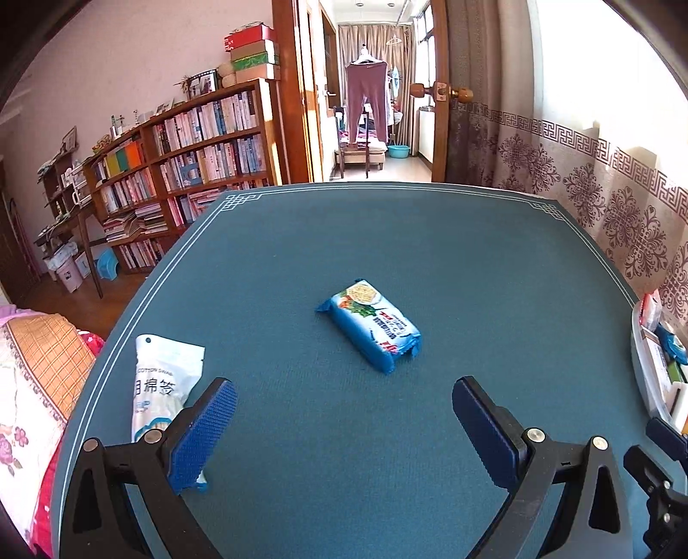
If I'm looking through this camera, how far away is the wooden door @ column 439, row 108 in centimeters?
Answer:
~53.9 centimeters
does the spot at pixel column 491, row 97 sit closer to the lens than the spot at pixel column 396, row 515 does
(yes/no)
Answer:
no
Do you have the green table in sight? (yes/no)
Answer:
yes
